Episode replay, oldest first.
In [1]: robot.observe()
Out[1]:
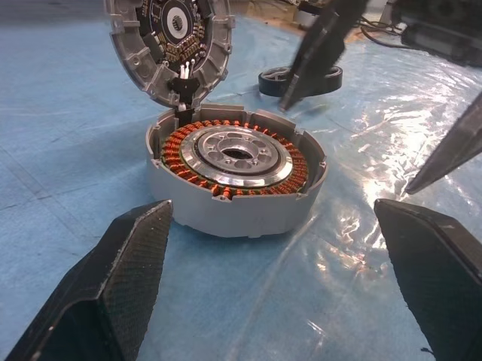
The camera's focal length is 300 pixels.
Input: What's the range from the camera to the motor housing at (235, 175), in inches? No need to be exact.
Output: 5 inches.
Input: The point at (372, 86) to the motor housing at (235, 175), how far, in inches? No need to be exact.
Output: 13 inches.
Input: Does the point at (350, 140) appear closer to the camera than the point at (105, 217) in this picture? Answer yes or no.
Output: No.
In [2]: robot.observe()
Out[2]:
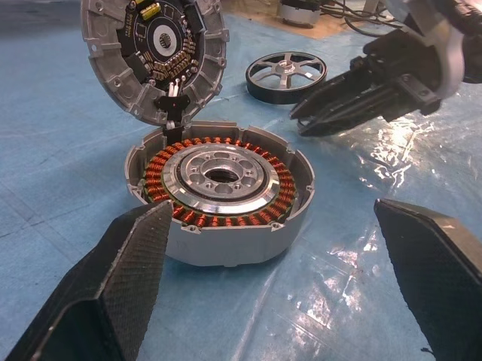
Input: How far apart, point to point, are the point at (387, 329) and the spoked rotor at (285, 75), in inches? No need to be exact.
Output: 9 inches.
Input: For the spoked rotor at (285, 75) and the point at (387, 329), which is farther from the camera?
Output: The spoked rotor at (285, 75).
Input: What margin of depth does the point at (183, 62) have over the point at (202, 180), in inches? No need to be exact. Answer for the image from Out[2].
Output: 1 inch.
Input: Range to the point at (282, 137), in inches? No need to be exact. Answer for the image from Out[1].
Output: 7 inches.
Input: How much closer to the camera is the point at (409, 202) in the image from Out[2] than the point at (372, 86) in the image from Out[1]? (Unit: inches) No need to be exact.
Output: 7 inches.
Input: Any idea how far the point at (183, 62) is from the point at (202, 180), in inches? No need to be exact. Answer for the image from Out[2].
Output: 3 inches.
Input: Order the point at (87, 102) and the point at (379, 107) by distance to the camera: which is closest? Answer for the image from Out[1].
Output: The point at (87, 102).
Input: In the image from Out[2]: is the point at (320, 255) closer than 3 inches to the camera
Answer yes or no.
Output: No.
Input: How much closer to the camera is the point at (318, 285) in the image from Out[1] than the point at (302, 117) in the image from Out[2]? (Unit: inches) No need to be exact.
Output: 5 inches.
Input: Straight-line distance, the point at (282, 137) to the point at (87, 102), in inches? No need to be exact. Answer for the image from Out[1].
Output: 6 inches.
